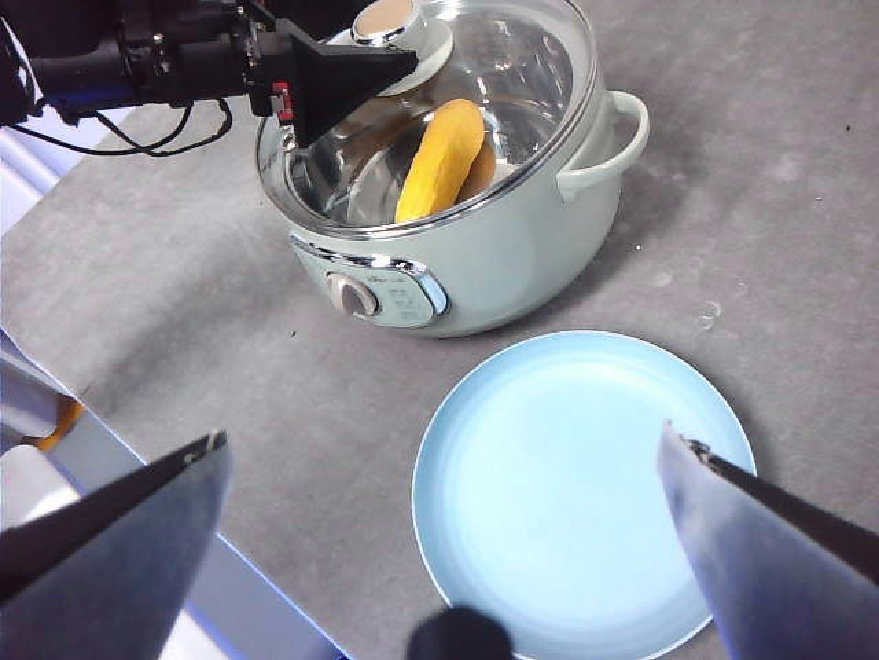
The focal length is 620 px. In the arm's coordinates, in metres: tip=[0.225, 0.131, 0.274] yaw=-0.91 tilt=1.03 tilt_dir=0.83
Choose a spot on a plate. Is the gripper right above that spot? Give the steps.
Plate: pixel (544, 528)
Going straight down, the gripper lands at: (575, 650)
Offset right in the picture ≈ -0.010 m
Offset up in the picture ≈ 0.066 m
Picture right, in the arm's axes = (cos(yaw), sin(yaw)) = (cos(-0.91), sin(-0.91)) = (0.614, -0.790)
Picture up, in the arm's axes = (-sin(yaw), cos(yaw)) = (0.790, 0.614)
Move = offset right × picture right + offset up × picture up = -0.010 × (0.614, -0.790) + 0.066 × (0.790, 0.614) = (0.046, 0.048) m
Target = tip + move = (0.225, 0.131) + (0.046, 0.048) = (0.271, 0.179) m
Distance to move = √(0.046² + 0.048²) = 0.066 m
Lined up (within 0.02 m)? 0.066 ≥ 0.02, so no
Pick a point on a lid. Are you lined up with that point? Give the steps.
Lid: pixel (523, 54)
Going straight down, the gripper lands at: (575, 650)
Offset right in the picture ≈ 0.018 m, after correcting for the viewing angle (in raw pixels, the point is left of the landing spot)
Offset up in the picture ≈ 0.375 m
Picture right, in the arm's axes = (cos(yaw), sin(yaw)) = (cos(-0.91), sin(-0.91)) = (0.614, -0.790)
Picture up, in the arm's axes = (-sin(yaw), cos(yaw)) = (0.790, 0.614)
Move = offset right × picture right + offset up × picture up = 0.018 × (0.614, -0.790) + 0.375 × (0.790, 0.614) = (0.307, 0.216) m
Target = tip + move = (0.225, 0.131) + (0.307, 0.216) = (0.532, 0.347) m
Distance to move = √(0.307² + 0.216²) = 0.375 m
Lined up (within 0.02 m)? 0.375 ≥ 0.02, so no
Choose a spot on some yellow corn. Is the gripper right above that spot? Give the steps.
Yellow corn: pixel (449, 145)
Going straight down, the gripper lands at: (575, 650)
Offset right in the picture ≈ -0.046 m
Offset up in the picture ≈ 0.324 m
Picture right, in the arm's axes = (cos(yaw), sin(yaw)) = (cos(-0.91), sin(-0.91)) = (0.614, -0.790)
Picture up, in the arm's axes = (-sin(yaw), cos(yaw)) = (0.790, 0.614)
Move = offset right × picture right + offset up × picture up = -0.046 × (0.614, -0.790) + 0.324 × (0.790, 0.614) = (0.228, 0.235) m
Target = tip + move = (0.225, 0.131) + (0.228, 0.235) = (0.453, 0.366) m
Distance to move = √(0.228² + 0.235²) = 0.327 m
Lined up (within 0.02 m)? 0.327 ≥ 0.02, so no
